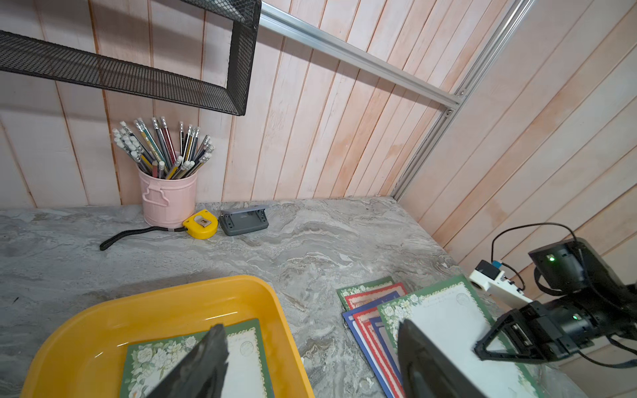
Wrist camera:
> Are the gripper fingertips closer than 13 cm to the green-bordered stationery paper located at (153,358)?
nope
